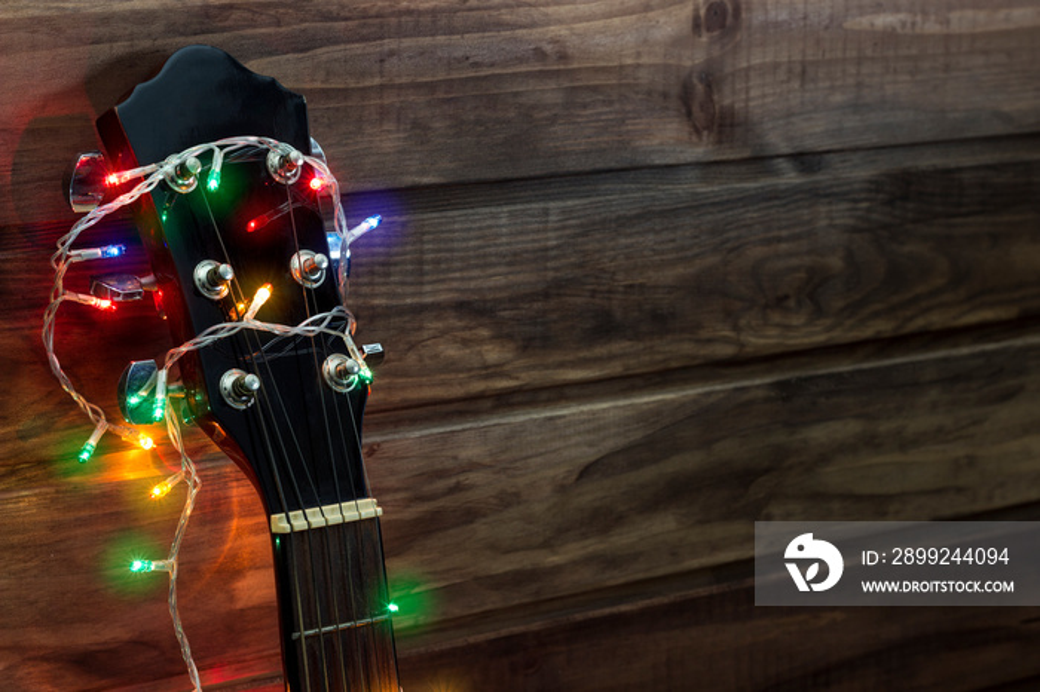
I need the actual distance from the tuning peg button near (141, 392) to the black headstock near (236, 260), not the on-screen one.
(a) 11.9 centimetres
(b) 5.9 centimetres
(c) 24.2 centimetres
(b) 5.9 centimetres
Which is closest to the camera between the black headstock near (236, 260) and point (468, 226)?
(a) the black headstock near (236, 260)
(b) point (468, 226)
(a) the black headstock near (236, 260)
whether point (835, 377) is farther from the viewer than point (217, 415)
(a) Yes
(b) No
(a) Yes
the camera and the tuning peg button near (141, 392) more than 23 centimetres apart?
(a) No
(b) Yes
(b) Yes
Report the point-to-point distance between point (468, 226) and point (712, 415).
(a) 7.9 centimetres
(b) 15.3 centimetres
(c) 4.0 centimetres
(b) 15.3 centimetres
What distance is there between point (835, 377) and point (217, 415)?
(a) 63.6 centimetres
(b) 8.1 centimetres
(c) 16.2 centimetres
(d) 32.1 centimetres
(d) 32.1 centimetres
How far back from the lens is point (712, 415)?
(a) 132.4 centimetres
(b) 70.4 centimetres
(b) 70.4 centimetres
